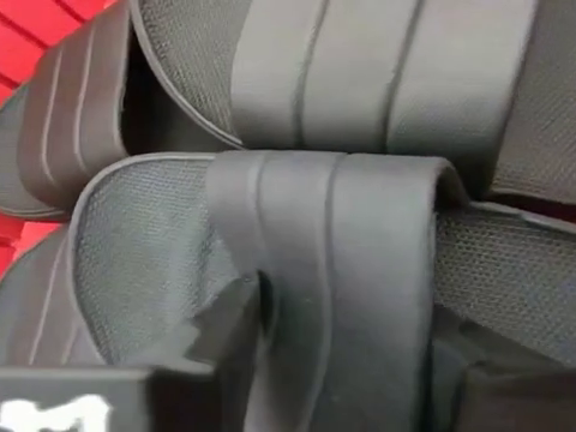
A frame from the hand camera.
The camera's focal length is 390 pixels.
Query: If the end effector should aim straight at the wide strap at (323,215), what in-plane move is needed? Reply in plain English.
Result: Needs 0 millimeters right and 27 millimeters up to point at the wide strap at (323,215).
